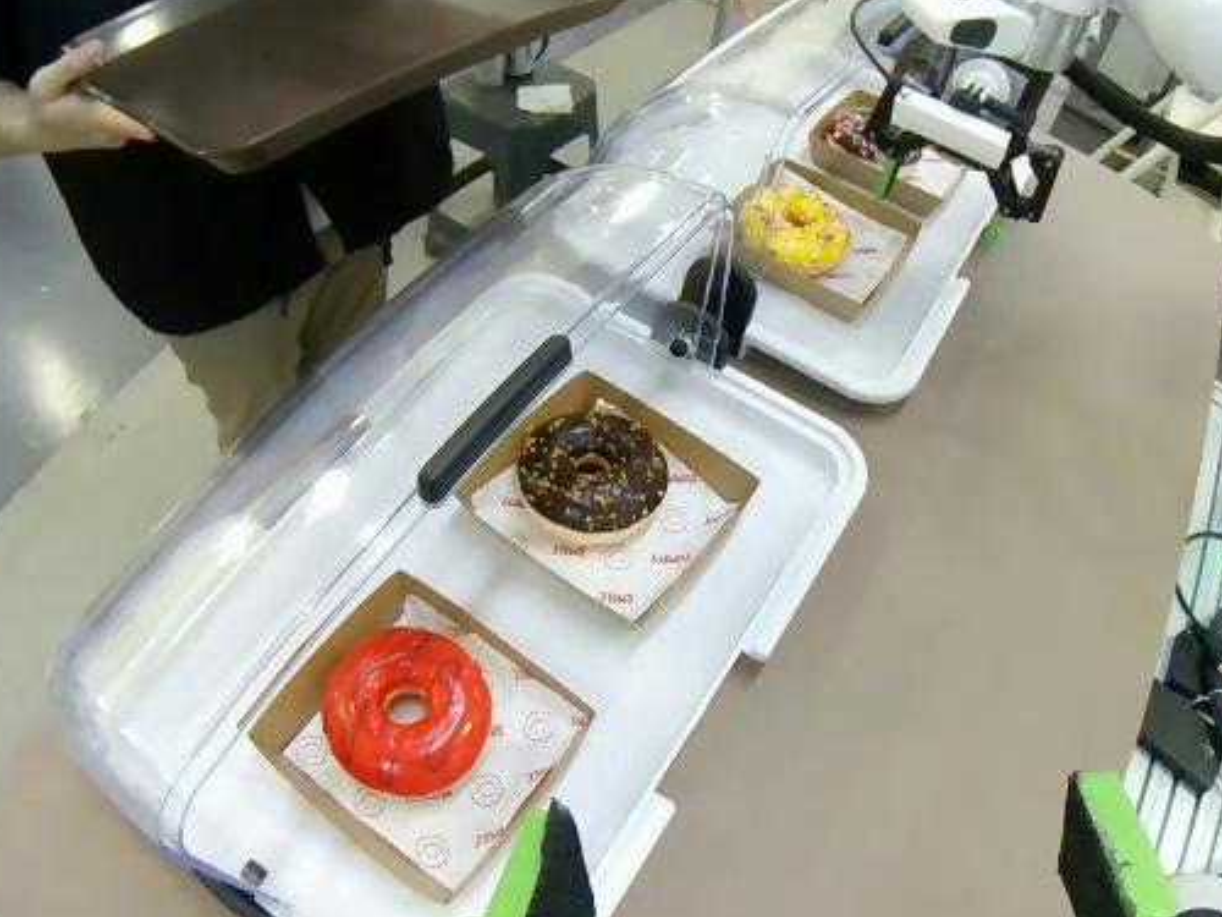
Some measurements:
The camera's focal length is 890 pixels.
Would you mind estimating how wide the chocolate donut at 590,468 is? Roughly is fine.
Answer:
Approximately 91mm
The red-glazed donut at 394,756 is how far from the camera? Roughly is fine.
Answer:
Approximately 418mm
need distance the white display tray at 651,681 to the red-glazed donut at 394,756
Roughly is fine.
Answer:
Approximately 152mm
